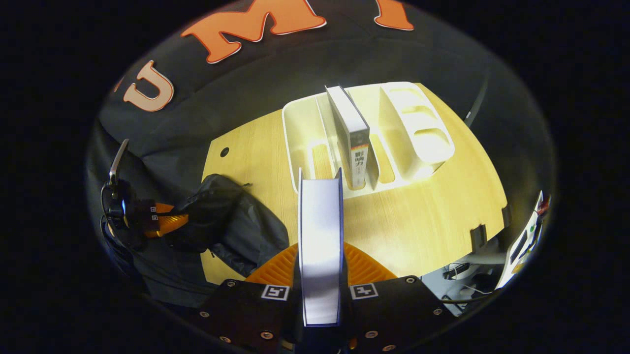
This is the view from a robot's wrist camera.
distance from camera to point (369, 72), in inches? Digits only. 16.8
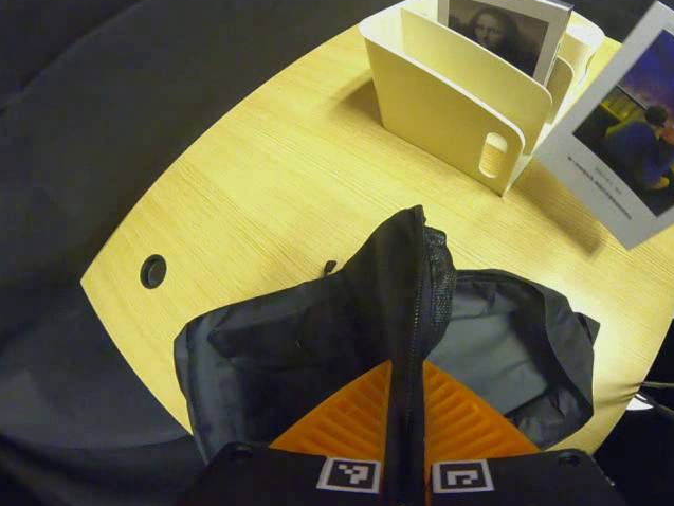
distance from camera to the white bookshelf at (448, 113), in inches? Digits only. 12.8
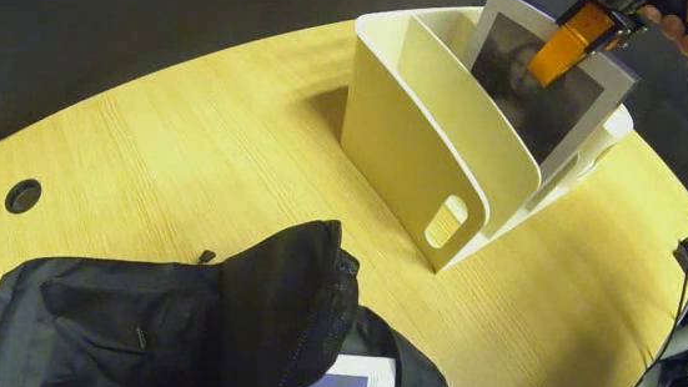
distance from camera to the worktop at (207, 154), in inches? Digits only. 18.5
